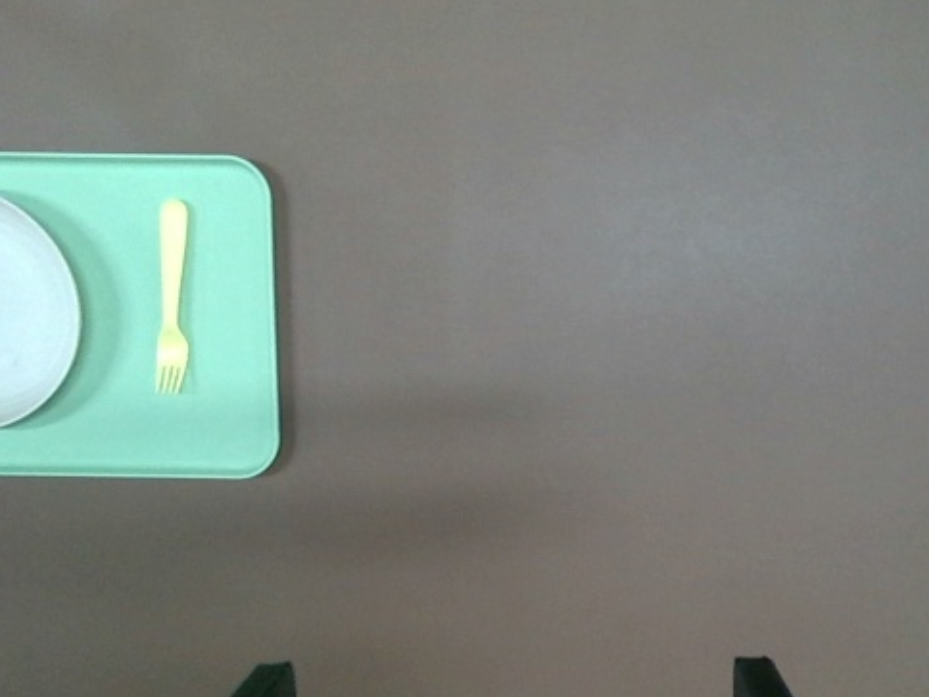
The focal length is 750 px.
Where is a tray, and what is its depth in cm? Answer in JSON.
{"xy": [106, 427], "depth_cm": 62.4}
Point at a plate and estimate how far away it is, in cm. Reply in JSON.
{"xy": [12, 296], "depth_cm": 60.9}
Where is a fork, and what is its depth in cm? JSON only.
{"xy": [173, 216], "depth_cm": 60.0}
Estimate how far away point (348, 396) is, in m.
0.62
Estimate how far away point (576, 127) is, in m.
0.59
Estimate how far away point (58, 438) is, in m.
0.62
